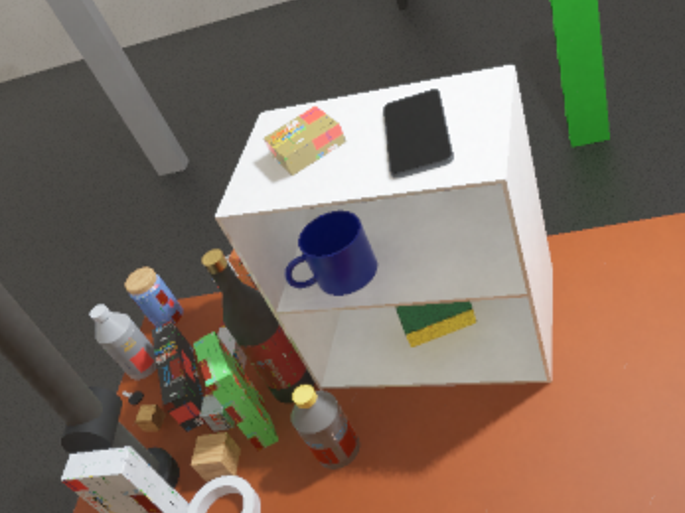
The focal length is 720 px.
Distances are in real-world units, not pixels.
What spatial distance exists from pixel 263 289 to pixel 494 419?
372mm

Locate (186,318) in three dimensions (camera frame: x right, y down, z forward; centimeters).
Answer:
(-30.1, 12.1, 138.6)

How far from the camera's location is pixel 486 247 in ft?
3.219

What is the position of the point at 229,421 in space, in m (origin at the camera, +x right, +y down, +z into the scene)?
(-0.182, 0.265, 1.147)

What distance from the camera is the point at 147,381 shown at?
129.8 centimetres

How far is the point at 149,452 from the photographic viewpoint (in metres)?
1.090

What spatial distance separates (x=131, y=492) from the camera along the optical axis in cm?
94.9

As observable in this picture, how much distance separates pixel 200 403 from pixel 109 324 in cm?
21.3

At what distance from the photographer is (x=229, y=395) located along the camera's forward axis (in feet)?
3.332

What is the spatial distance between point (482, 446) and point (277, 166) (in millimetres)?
471

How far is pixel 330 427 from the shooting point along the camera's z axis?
38.47 inches

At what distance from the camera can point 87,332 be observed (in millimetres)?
2530

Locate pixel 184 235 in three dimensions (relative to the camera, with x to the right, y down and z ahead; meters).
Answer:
(-0.602, -0.076, 2.752)

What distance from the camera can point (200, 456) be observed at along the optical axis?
107.1 cm

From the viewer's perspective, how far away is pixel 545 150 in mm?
2404
